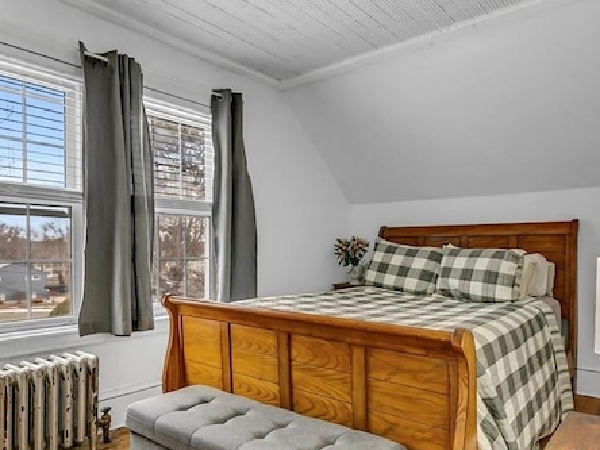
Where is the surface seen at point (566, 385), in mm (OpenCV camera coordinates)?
(1574, 948, 2521)

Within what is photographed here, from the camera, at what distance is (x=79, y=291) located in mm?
2683

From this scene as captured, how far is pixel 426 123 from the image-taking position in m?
3.49

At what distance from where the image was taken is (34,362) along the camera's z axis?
7.69 ft

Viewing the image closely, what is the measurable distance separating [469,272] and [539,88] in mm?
1267

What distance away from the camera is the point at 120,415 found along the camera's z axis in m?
2.77

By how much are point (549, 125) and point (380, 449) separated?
2.60 m

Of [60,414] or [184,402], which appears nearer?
[184,402]

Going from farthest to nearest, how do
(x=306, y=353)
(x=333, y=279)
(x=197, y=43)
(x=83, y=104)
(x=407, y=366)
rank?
(x=333, y=279)
(x=197, y=43)
(x=83, y=104)
(x=306, y=353)
(x=407, y=366)

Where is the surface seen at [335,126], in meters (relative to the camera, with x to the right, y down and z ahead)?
(0.31, -0.83, 3.95)

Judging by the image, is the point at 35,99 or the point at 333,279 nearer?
the point at 35,99

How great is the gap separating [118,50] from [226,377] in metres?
2.05

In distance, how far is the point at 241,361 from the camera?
216 centimetres

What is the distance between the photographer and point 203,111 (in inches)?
130

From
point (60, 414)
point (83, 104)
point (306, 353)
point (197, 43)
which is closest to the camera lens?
point (306, 353)

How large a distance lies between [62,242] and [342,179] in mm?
2485

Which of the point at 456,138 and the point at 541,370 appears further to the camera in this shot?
the point at 456,138

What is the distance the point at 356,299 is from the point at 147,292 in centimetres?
130

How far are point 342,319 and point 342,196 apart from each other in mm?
2843

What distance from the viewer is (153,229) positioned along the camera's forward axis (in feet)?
9.51

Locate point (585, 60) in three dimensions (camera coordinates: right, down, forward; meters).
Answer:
(1.69, -0.97, 2.67)

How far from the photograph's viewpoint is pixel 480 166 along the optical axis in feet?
11.5

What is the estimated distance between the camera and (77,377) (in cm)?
235
